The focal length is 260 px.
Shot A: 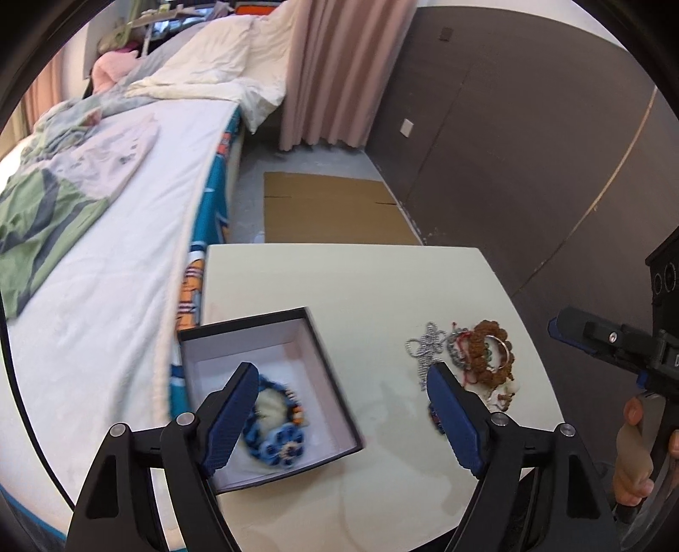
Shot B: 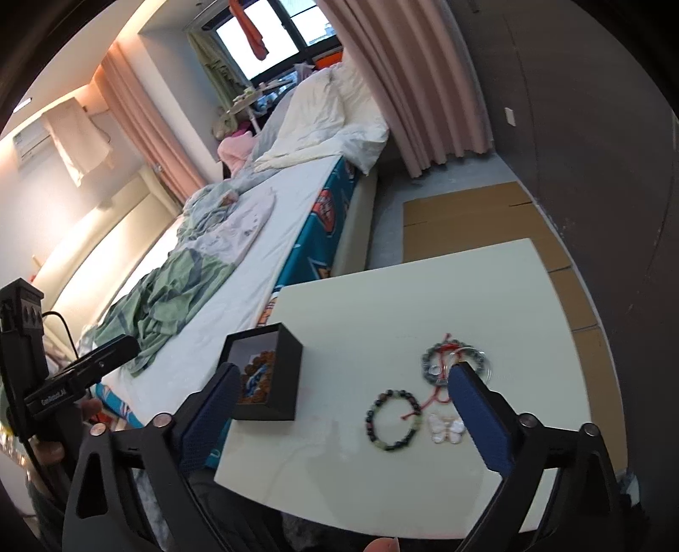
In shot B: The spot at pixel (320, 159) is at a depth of 1049mm.
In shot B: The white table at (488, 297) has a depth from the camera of 288mm.
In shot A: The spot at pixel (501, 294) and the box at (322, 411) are 340mm apart.
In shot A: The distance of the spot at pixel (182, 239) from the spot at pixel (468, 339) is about 382mm.
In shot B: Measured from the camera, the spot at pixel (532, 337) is 228mm away.
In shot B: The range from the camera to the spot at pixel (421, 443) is 217mm.
